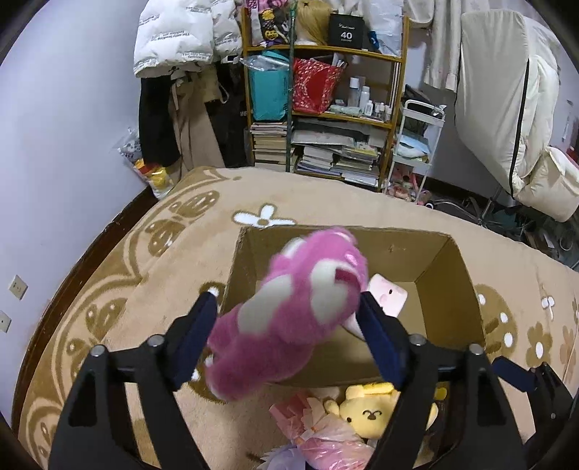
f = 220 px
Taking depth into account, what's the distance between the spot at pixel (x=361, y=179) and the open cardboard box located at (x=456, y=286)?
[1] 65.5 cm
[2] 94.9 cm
2

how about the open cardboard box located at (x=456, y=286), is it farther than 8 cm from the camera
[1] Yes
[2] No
1

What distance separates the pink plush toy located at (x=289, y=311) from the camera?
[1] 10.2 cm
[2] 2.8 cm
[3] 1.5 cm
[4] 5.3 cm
1

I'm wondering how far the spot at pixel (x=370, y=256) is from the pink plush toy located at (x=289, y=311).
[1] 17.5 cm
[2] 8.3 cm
1

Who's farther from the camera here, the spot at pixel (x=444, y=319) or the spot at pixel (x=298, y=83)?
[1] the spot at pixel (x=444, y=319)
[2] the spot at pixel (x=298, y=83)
2

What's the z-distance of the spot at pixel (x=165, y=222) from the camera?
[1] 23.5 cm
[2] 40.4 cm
2

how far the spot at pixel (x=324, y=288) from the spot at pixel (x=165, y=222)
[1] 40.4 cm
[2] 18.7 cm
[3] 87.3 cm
1

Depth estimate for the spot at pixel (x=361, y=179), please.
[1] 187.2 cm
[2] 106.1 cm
2

